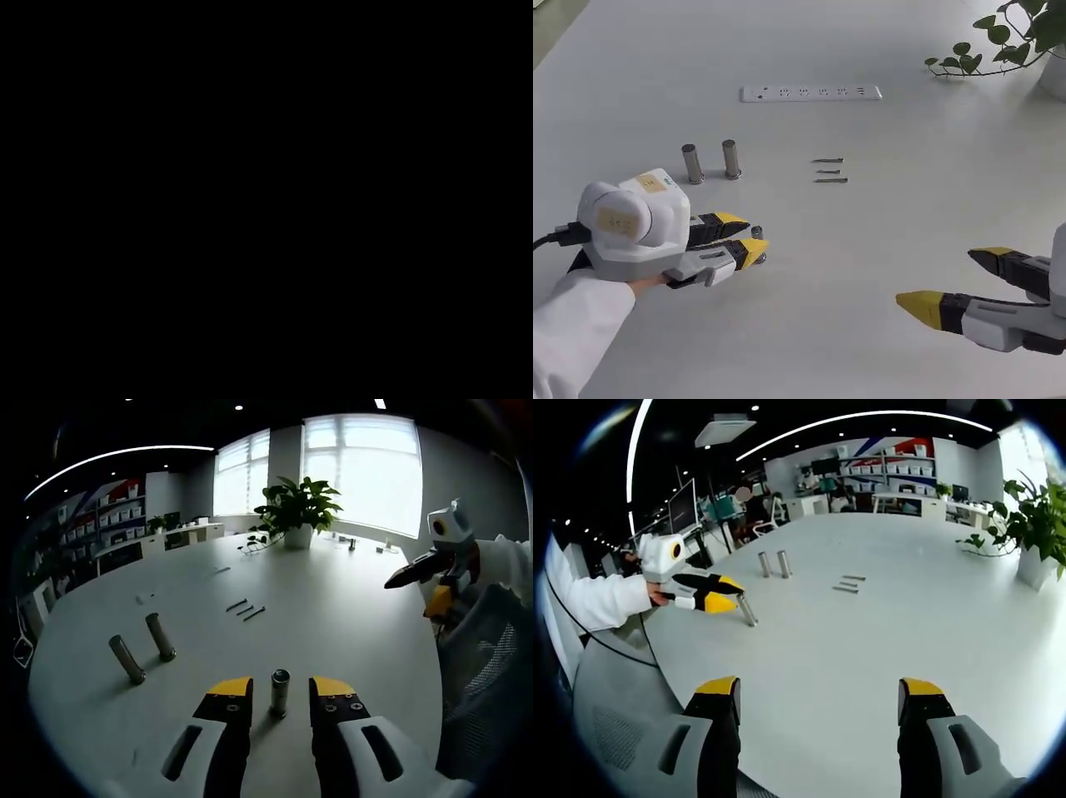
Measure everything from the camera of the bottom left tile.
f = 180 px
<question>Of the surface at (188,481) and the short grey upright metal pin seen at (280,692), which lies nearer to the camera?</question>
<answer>the short grey upright metal pin seen at (280,692)</answer>
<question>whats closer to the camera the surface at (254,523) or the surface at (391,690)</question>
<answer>the surface at (391,690)</answer>
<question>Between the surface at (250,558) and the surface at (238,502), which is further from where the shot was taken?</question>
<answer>the surface at (238,502)</answer>
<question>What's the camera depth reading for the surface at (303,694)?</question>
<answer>approx. 17.3 cm</answer>
